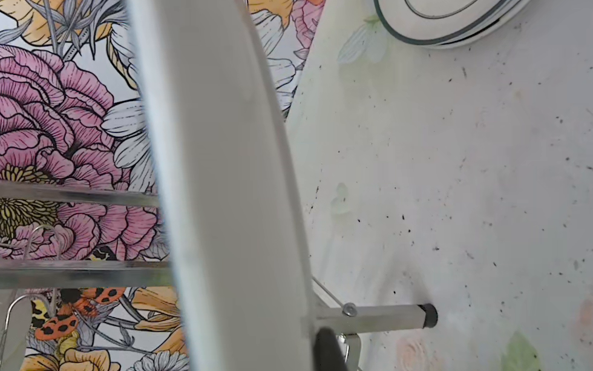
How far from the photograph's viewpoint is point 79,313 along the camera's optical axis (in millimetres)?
616

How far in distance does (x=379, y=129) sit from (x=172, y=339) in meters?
0.501

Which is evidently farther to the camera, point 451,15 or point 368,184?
point 368,184

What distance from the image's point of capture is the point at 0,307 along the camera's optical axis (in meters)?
0.257

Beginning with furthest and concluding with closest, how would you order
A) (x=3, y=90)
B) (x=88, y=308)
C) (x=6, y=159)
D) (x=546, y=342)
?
(x=88, y=308) > (x=6, y=159) > (x=3, y=90) > (x=546, y=342)

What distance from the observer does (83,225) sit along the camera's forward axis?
55.8cm

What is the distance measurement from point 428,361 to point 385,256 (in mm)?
84

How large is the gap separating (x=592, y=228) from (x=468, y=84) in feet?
0.430

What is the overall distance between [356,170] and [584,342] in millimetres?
234

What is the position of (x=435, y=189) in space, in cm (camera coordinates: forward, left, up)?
(34.0, -11.5, -0.1)

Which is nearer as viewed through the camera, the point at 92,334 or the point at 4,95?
the point at 4,95

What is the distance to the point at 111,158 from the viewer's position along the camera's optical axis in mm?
531

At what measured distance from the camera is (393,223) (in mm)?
377

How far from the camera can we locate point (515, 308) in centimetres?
27.8

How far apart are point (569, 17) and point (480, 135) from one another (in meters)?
0.094

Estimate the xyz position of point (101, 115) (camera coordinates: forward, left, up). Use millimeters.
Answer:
(500, 240, 84)

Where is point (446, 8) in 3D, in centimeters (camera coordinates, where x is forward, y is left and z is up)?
(31.6, -12.3, 13.6)

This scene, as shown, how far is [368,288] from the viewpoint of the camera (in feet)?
1.303

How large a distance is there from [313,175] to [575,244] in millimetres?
295

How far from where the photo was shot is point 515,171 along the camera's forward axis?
28.2 cm

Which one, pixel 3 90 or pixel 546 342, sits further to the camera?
pixel 3 90

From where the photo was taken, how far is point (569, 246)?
25.2 centimetres

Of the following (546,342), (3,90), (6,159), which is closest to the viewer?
(546,342)
